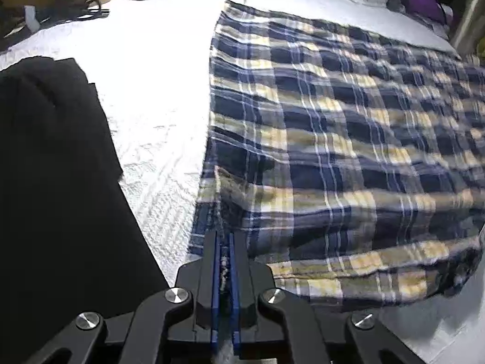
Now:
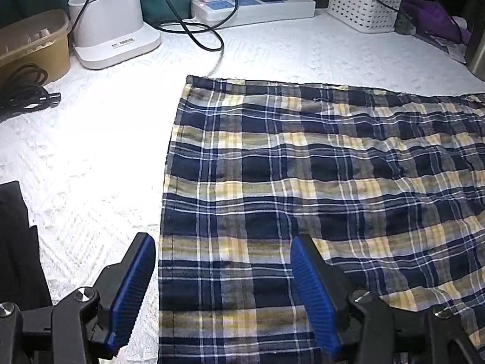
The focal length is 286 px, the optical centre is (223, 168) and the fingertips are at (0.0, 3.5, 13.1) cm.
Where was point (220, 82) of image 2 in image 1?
[250, 8]
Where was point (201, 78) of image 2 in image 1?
[236, 3]
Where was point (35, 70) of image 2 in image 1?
out of view
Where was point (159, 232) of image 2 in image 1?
[211, 110]
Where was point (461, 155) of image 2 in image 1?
[439, 86]
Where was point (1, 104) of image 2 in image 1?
[50, 14]
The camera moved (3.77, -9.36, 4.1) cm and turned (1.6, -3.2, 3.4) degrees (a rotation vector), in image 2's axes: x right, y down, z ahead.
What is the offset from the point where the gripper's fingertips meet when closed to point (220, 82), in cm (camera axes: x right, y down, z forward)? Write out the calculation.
Match in image 1: (250, 8)
Lens distortion: too large to triangulate
Estimated depth ≈ 23.9 cm
Right of the camera = (x − centre x) × depth ÷ focal length = (220 − 223) × 23.9 ÷ 286 = -0.3 cm
Down from the camera = (y − centre y) × depth ÷ focal length = (82 − 168) × 23.9 ÷ 286 = -7.2 cm
Offset = (right, down, depth) − fingertips = (-0.3, -7.2, 23.9) − (0.0, 3.5, 13.1) = (-0.3, -10.7, 10.8) cm
If I closed now, would that point be between the fingertips? no
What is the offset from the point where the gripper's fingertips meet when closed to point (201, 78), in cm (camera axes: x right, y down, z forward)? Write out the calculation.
Match in image 1: (236, 3)
Lens distortion: too large to triangulate
Estimated depth ≈ 23.6 cm
Right of the camera ≈ -1.9 cm
Down from the camera ≈ -7.6 cm
Offset = (right, down, depth) − fingertips = (-1.9, -7.6, 23.6) − (0.0, 3.5, 13.1) = (-1.9, -11.1, 10.5) cm
If I closed now, would that point be between the fingertips? no
